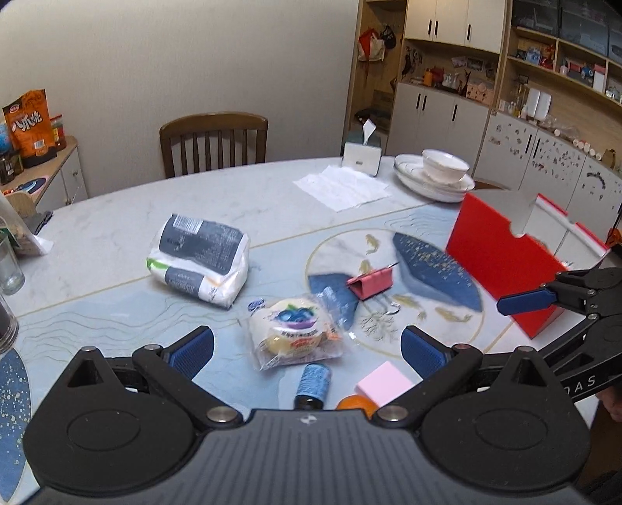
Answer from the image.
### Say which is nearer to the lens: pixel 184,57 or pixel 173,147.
pixel 184,57

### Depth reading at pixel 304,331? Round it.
0.24 metres

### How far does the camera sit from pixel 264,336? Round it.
0.24 metres

